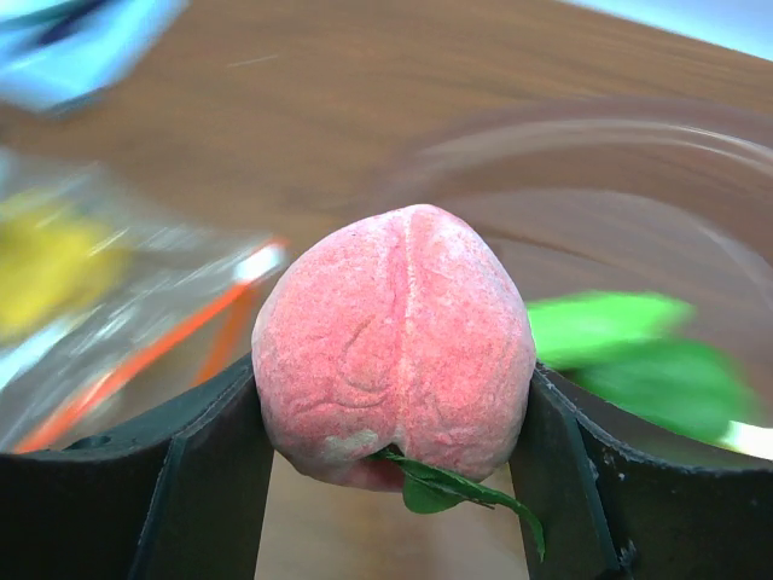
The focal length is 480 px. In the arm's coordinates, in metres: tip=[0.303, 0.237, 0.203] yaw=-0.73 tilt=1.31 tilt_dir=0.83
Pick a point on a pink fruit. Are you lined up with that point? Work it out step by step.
Pink fruit: at (393, 335)
Going straight down, the gripper lands at: (391, 354)
Offset right in the image: about -0.001 m
Offset up in the image: about -0.012 m (as if seen from straight overhead; perspective puts the point's pixel above the landing spot)
Image right, in the arm's axes = (cos(yaw), sin(yaw)) = (cos(-0.73), sin(-0.73)) = (0.745, -0.667)
Image up, in the arm's axes = (-sin(yaw), cos(yaw)) = (0.667, 0.745)
Move = offset right * image right + offset up * image up = -0.001 * (0.745, -0.667) + (-0.012) * (0.667, 0.745) = (-0.009, -0.008) m
New position = tip + move = (0.303, 0.237) + (-0.009, -0.008) = (0.294, 0.229) m
Length of the move = sqrt((-0.009)^2 + (-0.008)^2) = 0.012 m
Lined up (within 0.02 m)? 0.012 < 0.02, so yes
